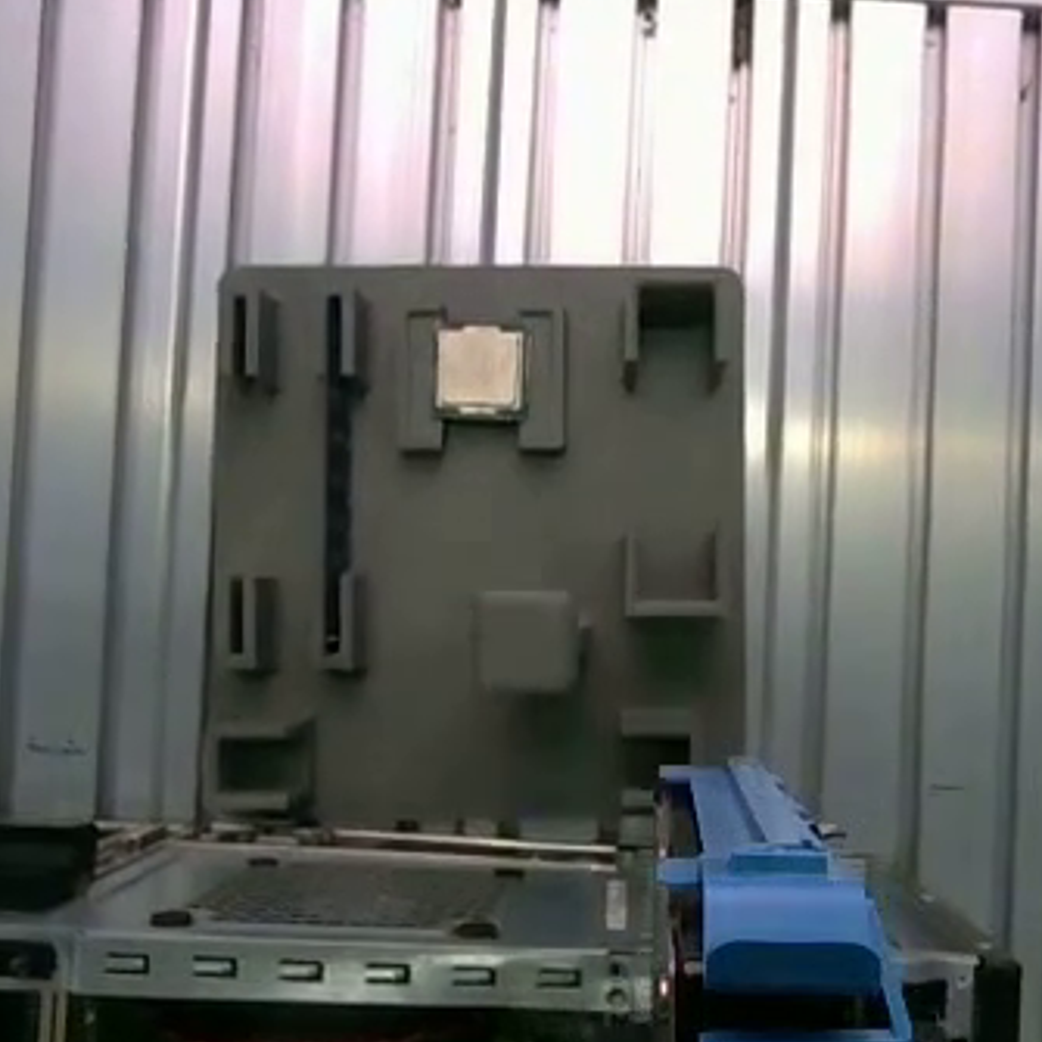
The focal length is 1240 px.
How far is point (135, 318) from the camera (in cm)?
49.3
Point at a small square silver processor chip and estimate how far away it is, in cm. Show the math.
Position in the image: (480, 359)
Endpoints: (437, 373), (524, 373)
Size in the image = 524 - 437 = 87 px
Actual size ≈ 3.3 cm
Distance from the camera = focal length × actual size / size in the image = 1240 × 3.3 / 87 = 47.0 cm
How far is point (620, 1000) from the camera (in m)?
0.321
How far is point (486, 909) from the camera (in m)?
0.356
